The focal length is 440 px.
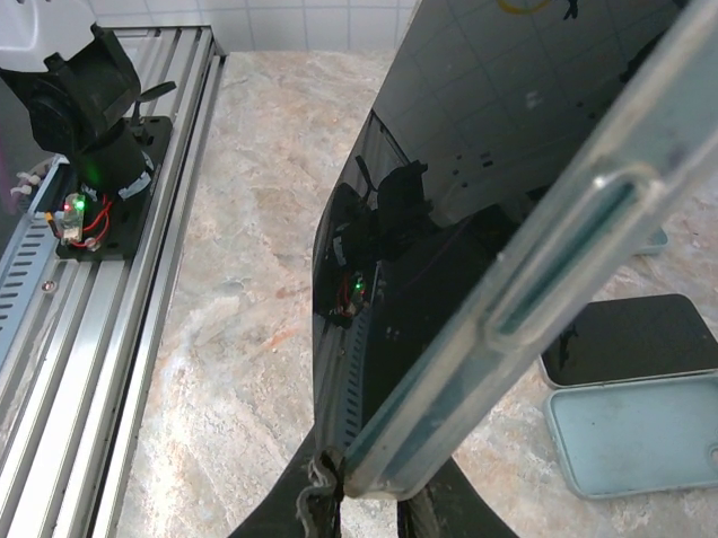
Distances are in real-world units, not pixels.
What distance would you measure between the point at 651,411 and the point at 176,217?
1.464 ft

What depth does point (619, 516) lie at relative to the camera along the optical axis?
289 mm

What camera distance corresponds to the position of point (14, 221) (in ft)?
1.424

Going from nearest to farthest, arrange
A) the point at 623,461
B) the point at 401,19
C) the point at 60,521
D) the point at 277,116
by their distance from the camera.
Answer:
the point at 60,521 < the point at 623,461 < the point at 277,116 < the point at 401,19

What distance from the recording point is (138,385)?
34.0 centimetres

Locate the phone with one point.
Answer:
(448, 202)

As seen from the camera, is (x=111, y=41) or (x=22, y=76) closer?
(x=22, y=76)

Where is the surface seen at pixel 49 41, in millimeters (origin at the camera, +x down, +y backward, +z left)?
(-161, -310, 218)

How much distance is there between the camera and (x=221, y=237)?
0.421 metres

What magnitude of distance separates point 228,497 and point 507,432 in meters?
0.200

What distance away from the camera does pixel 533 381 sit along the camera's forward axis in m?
0.341

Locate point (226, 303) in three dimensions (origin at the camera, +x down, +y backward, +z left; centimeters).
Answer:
(3.0, -38.0, 11.4)

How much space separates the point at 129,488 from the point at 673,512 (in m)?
0.367

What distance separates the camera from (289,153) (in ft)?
1.605

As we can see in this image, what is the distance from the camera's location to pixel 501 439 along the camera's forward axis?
317mm

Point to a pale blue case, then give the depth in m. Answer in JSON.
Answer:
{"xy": [635, 432], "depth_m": 0.319}

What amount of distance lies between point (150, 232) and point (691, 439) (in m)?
0.482

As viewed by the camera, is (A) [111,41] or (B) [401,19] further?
(B) [401,19]

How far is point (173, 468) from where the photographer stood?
30.5cm
